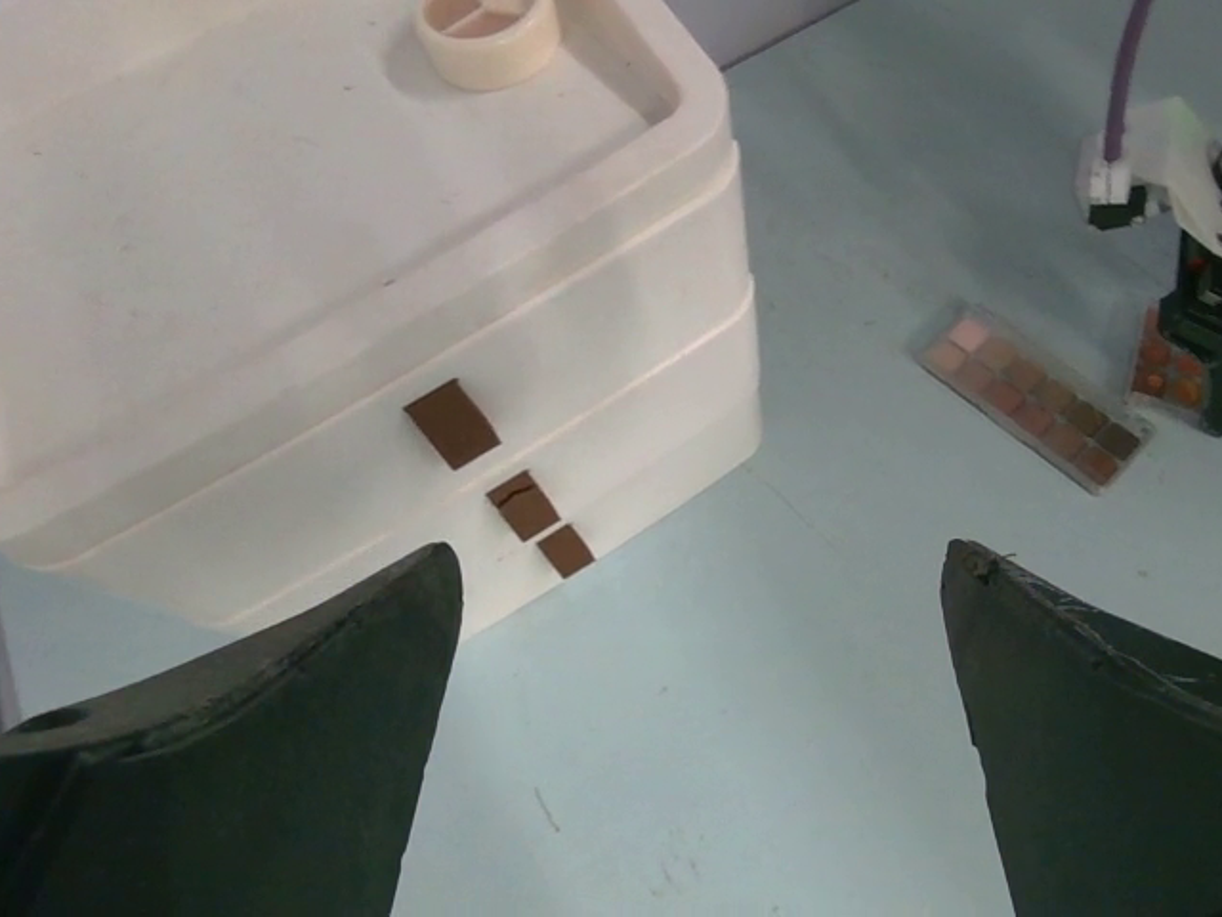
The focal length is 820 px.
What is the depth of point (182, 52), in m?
0.317
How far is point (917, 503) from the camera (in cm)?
46.5
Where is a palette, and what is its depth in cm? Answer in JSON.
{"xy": [993, 367], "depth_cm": 49.0}
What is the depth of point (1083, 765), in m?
0.093
